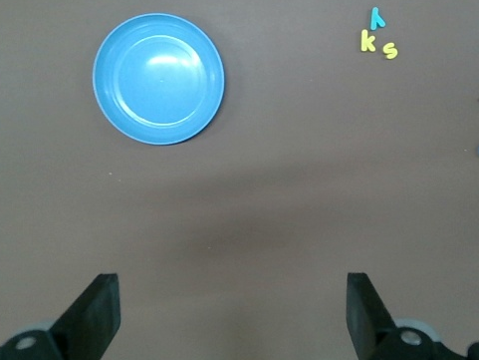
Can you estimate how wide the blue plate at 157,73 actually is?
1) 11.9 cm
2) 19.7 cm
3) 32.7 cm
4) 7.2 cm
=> 2) 19.7 cm
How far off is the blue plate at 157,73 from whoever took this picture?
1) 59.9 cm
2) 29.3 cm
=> 1) 59.9 cm
